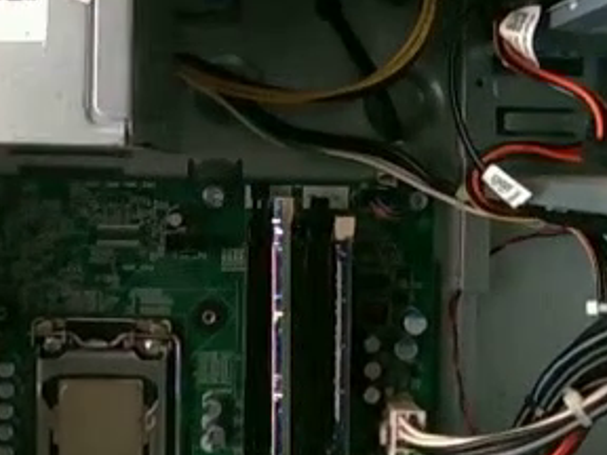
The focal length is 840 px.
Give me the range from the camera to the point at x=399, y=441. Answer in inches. 11.2 inches
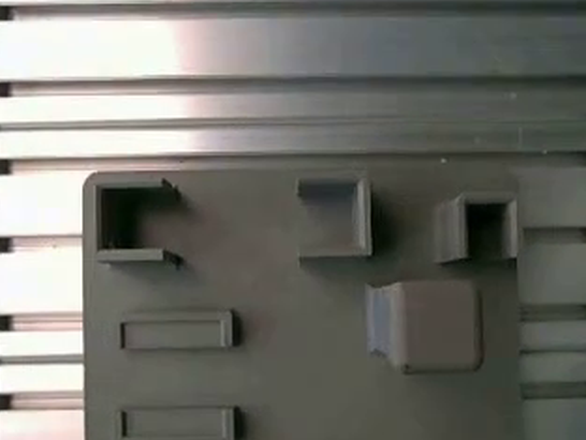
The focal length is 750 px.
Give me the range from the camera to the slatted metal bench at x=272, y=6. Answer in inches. 15.5 inches
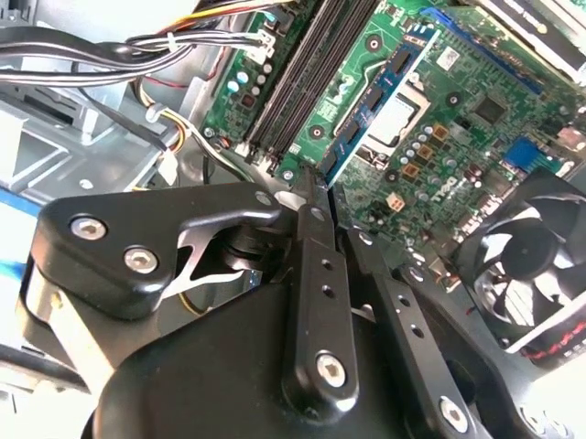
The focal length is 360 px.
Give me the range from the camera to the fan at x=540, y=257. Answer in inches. 8.5 inches
